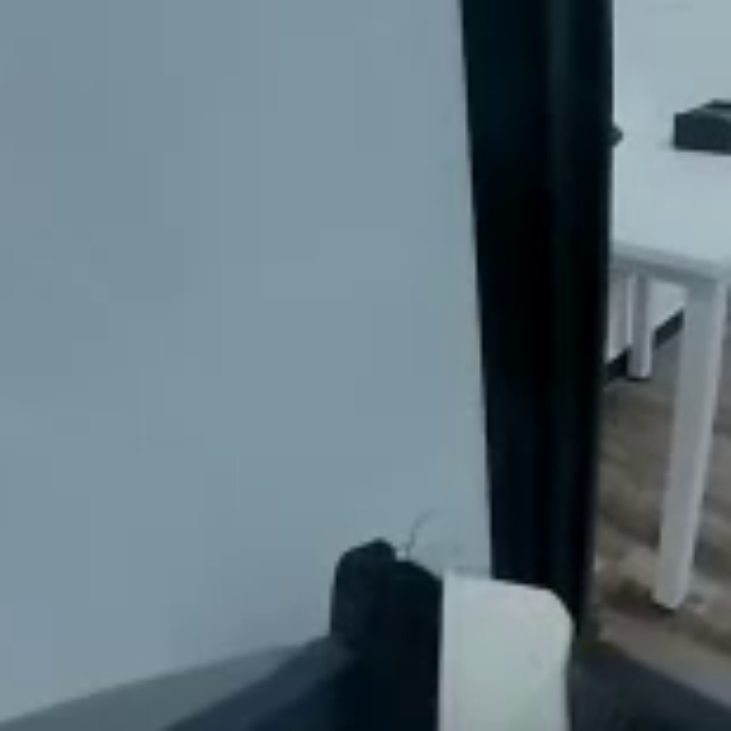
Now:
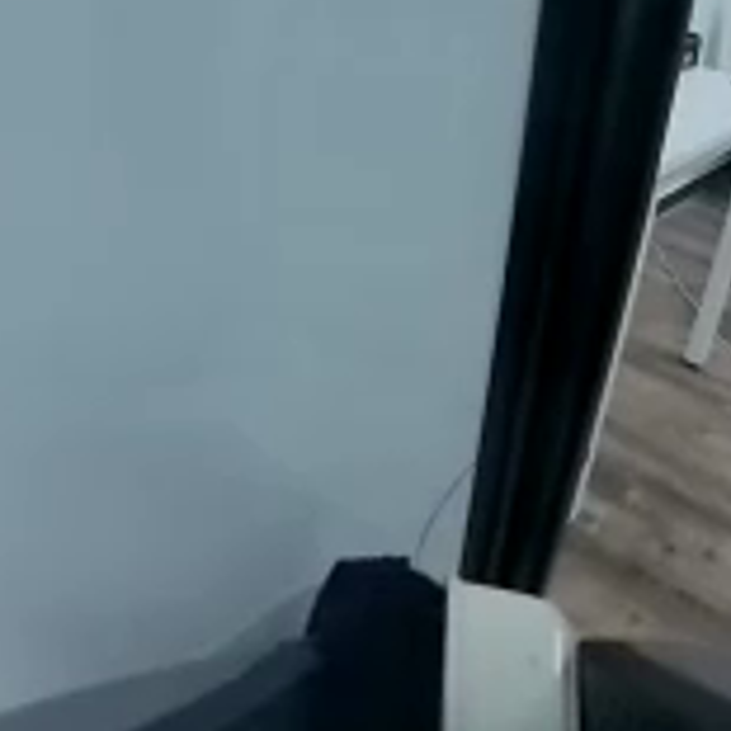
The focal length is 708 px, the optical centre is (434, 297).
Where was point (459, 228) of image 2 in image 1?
[446, 544]
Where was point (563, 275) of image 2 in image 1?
[538, 535]
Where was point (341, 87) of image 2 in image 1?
[351, 524]
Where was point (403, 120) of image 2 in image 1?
[393, 516]
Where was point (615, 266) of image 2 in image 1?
[577, 523]
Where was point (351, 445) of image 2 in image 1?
hidden
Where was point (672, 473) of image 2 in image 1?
out of view
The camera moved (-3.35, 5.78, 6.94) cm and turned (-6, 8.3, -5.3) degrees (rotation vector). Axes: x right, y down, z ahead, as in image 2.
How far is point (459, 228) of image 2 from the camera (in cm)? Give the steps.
Same point in image 1: (446, 544)
Lens distortion: too large to triangulate
Depth ~ 12.1 cm
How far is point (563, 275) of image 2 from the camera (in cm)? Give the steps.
Same point in image 1: (538, 535)
Lens distortion: too large to triangulate
Depth ~ 15.4 cm
